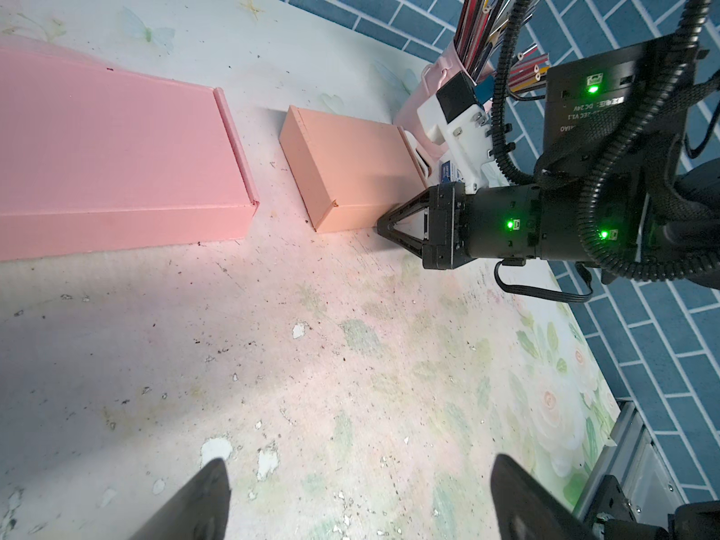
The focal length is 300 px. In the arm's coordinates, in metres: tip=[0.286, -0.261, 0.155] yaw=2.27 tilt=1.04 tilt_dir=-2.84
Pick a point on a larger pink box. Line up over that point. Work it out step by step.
Larger pink box: pixel (87, 154)
Where the gripper would land: (233, 462)
Offset right in the picture ~ -0.120 m
Offset up in the picture ~ 0.154 m
Picture right, in the arm's axes = (cos(yaw), sin(yaw)) = (cos(2.27), sin(2.27)) = (-0.644, 0.765)
Picture up, in the arm's axes = (-sin(yaw), cos(yaw)) = (-0.765, -0.644)
Move = offset right * picture right + offset up * picture up = -0.120 * (-0.644, 0.765) + 0.154 * (-0.765, -0.644) = (-0.041, -0.191) m
New position = tip + move = (0.286, -0.261) + (-0.041, -0.191) = (0.245, -0.452) m
Length of the move = sqrt((-0.041)**2 + (-0.191)**2) = 0.195 m
Lined up already (within 0.02 m)? 0.195 >= 0.02, so no
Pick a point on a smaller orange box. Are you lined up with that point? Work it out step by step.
Smaller orange box: pixel (348, 163)
Where the gripper would land: (233, 462)
Offset right in the picture ~ 0.057 m
Offset up in the picture ~ 0.247 m
Picture right, in the arm's axes = (cos(yaw), sin(yaw)) = (cos(2.27), sin(2.27)) = (-0.644, 0.765)
Picture up, in the arm's axes = (-sin(yaw), cos(yaw)) = (-0.765, -0.644)
Move = offset right * picture right + offset up * picture up = 0.057 * (-0.644, 0.765) + 0.247 * (-0.765, -0.644) = (-0.226, -0.115) m
New position = tip + move = (0.286, -0.261) + (-0.226, -0.115) = (0.060, -0.376) m
Length of the move = sqrt((-0.226)**2 + (-0.115)**2) = 0.254 m
Lined up (within 0.02 m)? 0.254 >= 0.02, so no
